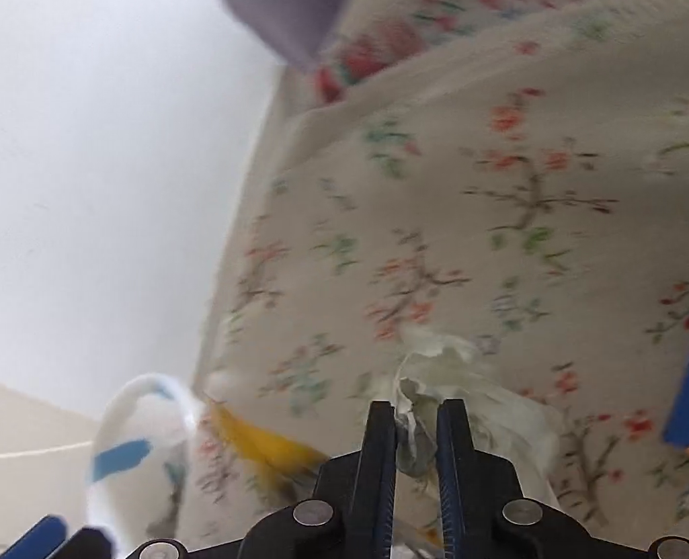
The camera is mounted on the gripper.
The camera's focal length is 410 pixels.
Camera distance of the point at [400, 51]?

15.8 cm

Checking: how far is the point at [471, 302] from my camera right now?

19.6 cm

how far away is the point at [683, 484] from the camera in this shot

11.6 cm

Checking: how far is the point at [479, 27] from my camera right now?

13.2 cm

